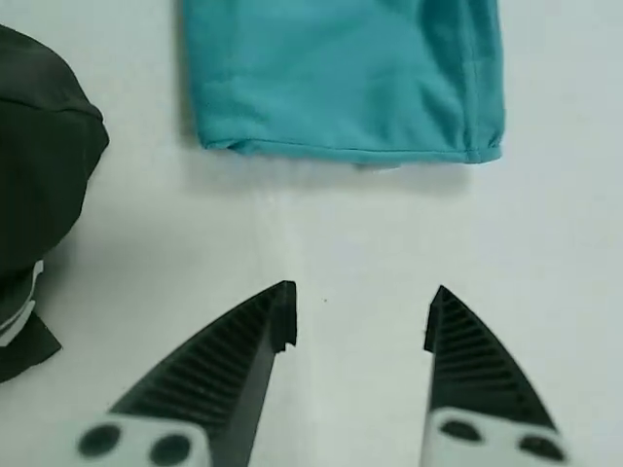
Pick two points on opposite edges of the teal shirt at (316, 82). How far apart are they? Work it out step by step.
Real span ≈ 14.9 cm
Edge pixels: (190, 82), (501, 82)
Span in the image = 501 - 190 = 311 px
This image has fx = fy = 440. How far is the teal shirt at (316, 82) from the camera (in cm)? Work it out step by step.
Distance from the camera = focal length · real span / span in the image = 440 · 14.9 / 311 = 21.1 cm
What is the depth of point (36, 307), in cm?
20.6
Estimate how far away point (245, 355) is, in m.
0.101
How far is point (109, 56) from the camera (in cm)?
22.2
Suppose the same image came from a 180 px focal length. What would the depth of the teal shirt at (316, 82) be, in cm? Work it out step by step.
Distance from the camera = focal length · real span / span in the image = 180 · 14.9 / 311 = 8.6 cm
